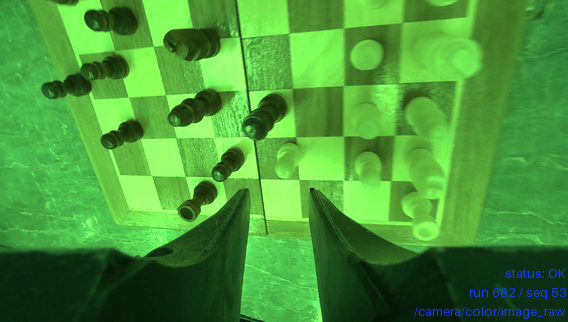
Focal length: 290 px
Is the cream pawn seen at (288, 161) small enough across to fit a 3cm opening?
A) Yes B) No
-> A) Yes
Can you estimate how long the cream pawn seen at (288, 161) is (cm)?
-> 2.3cm
